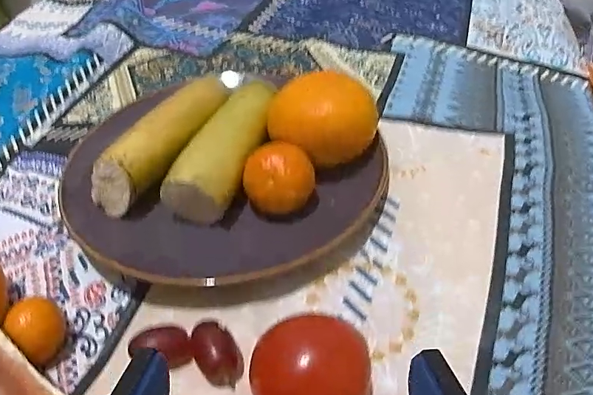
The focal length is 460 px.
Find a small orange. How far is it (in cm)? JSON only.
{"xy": [278, 176], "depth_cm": 22.6}
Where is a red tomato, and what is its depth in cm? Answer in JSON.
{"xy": [311, 378], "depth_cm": 15.7}
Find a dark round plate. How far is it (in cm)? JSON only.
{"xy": [224, 244], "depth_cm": 23.3}
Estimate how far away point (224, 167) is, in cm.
23.1
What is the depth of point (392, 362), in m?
0.196
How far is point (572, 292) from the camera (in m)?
0.205
